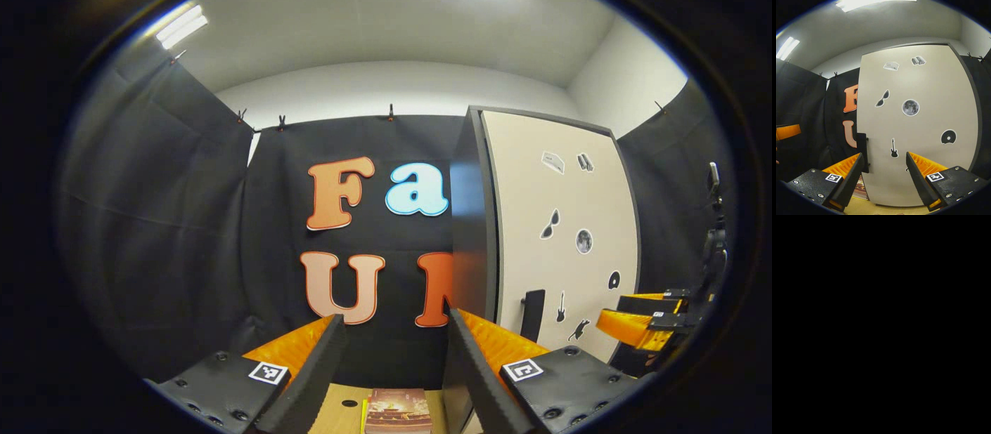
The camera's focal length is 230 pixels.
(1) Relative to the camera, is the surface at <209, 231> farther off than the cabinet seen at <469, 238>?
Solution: yes
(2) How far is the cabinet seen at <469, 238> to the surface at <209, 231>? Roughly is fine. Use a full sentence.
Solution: The distance of the cabinet seen at <469, 238> from the surface at <209, 231> is about 89 cm.
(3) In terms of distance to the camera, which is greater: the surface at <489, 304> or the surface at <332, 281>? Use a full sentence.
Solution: Of the surface at <489, 304> and the surface at <332, 281>, the one farther from the camera is the surface at <332, 281>.
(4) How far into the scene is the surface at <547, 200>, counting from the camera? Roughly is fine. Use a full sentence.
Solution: The surface at <547, 200> lies at roughly 32 cm from the camera.
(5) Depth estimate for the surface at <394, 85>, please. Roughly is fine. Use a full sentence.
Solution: The distance between the lens and the surface at <394, 85> is 174 cm.
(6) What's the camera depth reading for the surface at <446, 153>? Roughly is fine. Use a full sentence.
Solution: The depth of the surface at <446, 153> is 87 cm.
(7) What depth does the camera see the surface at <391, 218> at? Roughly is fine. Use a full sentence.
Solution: The camera is separated from the surface at <391, 218> by 80 cm.
